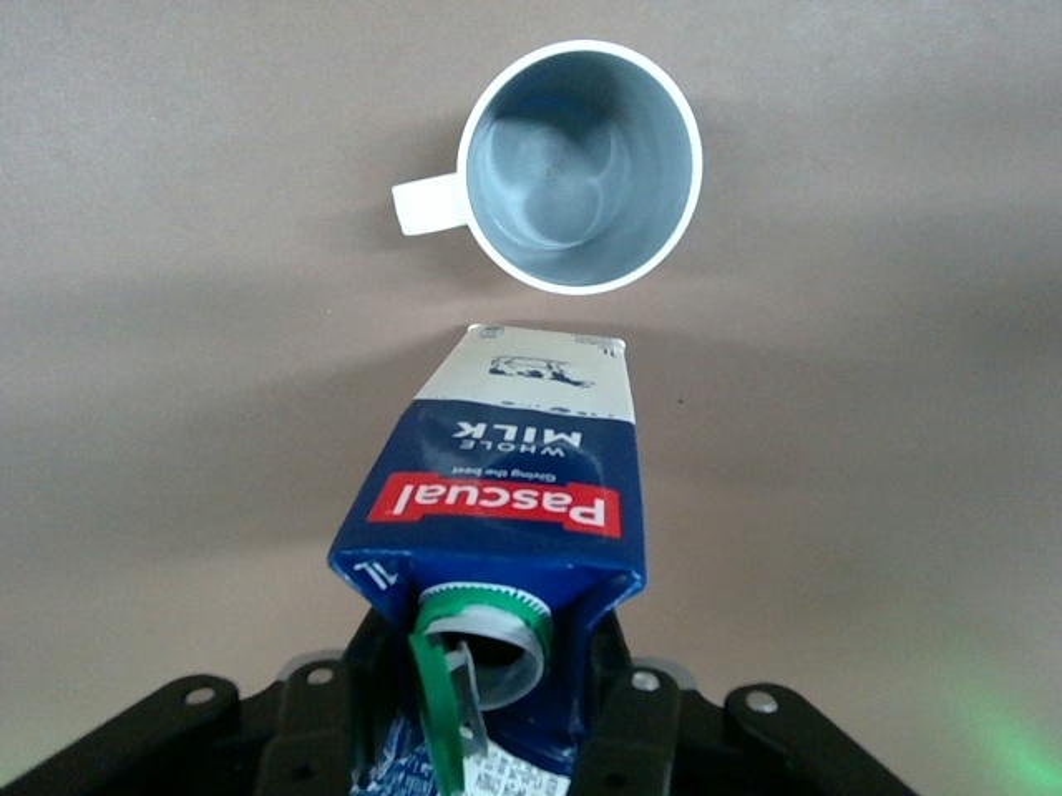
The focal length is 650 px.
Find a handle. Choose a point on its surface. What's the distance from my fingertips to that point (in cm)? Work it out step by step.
Where the fingertips would meet: at (495, 648), depth ≈ 16.4 cm
Handle: at (428, 206), depth ≈ 22.7 cm
Forward = object depth − fingertip depth = 22.7 − 16.4 = 6.3 cm
Right of the fingertips ≈ -2.8 cm
Down from the fingertips ≈ -13.3 cm
Straight-line distance = √(forward² + right² + down²) = √(6.3² + (-2.8)² + (-13.3)²) = 15.0 cm
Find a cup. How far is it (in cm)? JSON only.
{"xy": [573, 186], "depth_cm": 30.3}
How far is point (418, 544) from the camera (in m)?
0.13
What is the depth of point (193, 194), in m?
0.30
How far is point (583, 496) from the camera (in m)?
0.15
